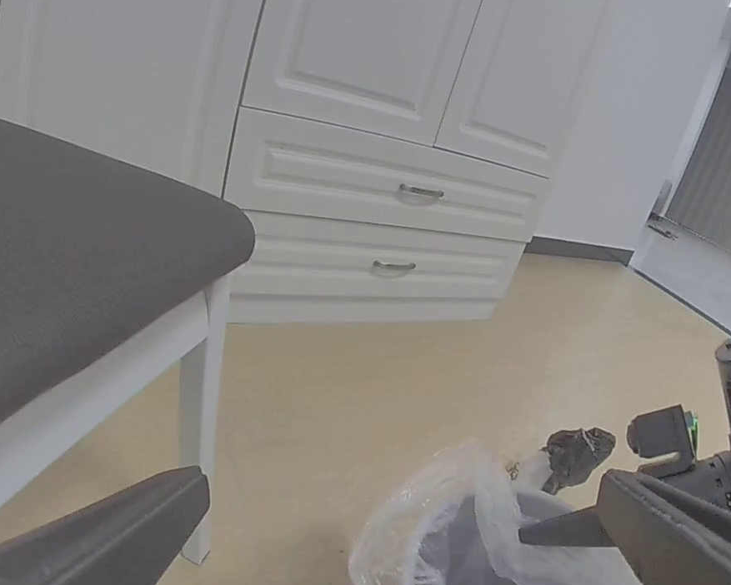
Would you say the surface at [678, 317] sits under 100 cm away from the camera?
no
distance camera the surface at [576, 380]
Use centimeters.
Roughly 105.6 cm from the viewpoint.
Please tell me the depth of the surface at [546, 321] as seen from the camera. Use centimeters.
Estimated at 134.5 cm.
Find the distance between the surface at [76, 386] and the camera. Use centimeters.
Around 19.4 cm.
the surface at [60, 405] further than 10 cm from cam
yes
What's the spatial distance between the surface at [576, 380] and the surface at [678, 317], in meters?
About 1.185 m, straight-line.
